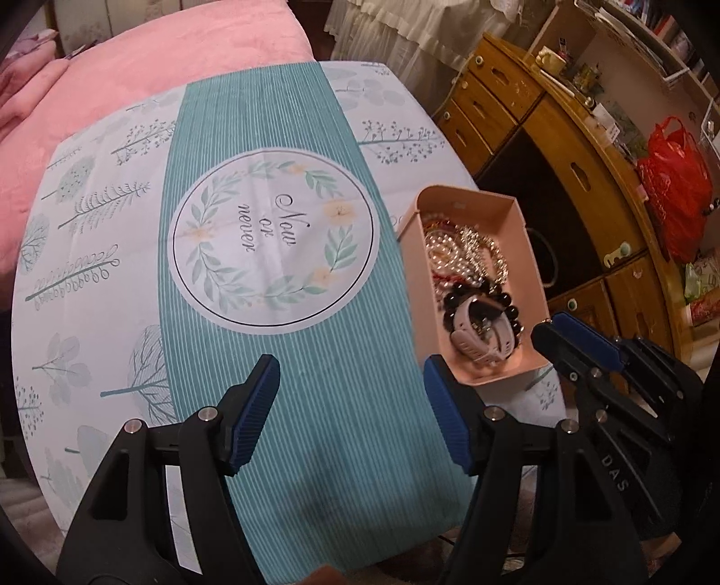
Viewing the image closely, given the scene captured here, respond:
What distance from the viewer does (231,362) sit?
19.8cm

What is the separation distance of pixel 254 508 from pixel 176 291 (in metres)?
0.196

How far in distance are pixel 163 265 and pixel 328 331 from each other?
16.5 centimetres

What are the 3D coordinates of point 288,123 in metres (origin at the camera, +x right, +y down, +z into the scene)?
(-0.081, -0.198, 0.297)

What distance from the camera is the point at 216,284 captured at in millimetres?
217

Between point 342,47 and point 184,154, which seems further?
point 342,47

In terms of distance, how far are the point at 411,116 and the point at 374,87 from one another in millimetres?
88

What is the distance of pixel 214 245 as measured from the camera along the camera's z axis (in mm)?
228

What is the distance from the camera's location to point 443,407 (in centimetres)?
9.2

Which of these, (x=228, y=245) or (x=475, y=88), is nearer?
(x=228, y=245)

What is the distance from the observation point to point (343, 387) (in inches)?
8.16

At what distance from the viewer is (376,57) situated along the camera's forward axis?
104.7 centimetres

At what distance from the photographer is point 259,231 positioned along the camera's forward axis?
24.0cm

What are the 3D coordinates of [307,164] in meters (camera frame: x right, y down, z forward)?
(-0.049, -0.129, 0.278)

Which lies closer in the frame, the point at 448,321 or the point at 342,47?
the point at 448,321

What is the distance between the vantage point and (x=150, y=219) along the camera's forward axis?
0.735 ft

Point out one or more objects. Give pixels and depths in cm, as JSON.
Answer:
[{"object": "tablecloth", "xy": [293, 360], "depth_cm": 20.8}, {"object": "pale watch", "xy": [477, 338], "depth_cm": 19.6}, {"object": "pink open box", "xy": [520, 258], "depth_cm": 25.2}]

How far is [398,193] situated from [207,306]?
21.9 centimetres
